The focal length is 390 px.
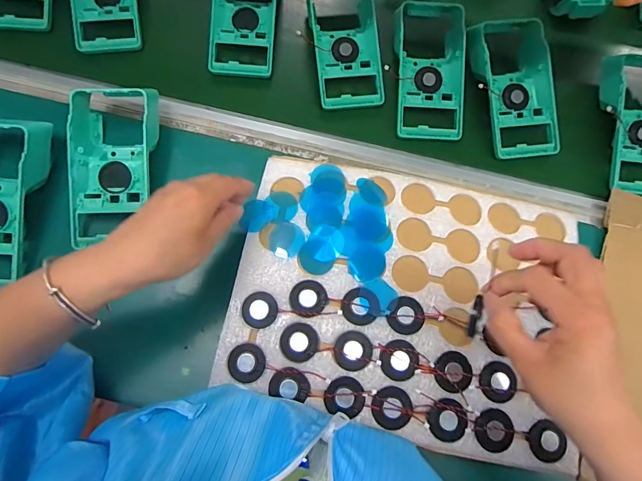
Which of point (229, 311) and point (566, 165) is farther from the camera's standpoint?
point (566, 165)

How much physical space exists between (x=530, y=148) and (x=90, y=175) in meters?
0.52

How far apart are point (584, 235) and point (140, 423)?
492 millimetres

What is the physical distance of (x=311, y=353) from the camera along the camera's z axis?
0.34 m

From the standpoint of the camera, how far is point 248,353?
0.35 meters

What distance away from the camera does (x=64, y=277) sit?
0.27 metres

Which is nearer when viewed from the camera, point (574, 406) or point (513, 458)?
point (574, 406)

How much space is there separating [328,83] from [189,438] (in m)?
0.42

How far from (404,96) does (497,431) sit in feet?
1.24

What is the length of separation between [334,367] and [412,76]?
370mm

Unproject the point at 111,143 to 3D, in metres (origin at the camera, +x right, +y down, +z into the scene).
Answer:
(-0.253, -0.117, 0.474)

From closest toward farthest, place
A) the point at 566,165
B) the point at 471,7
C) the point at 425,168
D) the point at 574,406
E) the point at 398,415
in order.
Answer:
1. the point at 574,406
2. the point at 398,415
3. the point at 425,168
4. the point at 566,165
5. the point at 471,7

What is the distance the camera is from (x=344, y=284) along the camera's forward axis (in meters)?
0.36

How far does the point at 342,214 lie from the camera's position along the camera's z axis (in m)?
0.38

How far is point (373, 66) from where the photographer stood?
501 mm

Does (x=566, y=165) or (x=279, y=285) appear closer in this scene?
(x=279, y=285)

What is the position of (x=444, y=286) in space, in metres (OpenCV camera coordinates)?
(0.115, 0.043, 0.365)

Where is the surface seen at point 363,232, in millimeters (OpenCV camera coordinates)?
(41, -8, 376)

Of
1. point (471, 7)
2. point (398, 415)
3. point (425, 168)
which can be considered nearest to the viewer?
point (398, 415)

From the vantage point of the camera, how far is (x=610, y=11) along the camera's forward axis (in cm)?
58.6

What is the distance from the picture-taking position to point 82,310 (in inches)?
10.68

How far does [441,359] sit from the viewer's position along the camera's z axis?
0.34m

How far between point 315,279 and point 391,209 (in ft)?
0.34
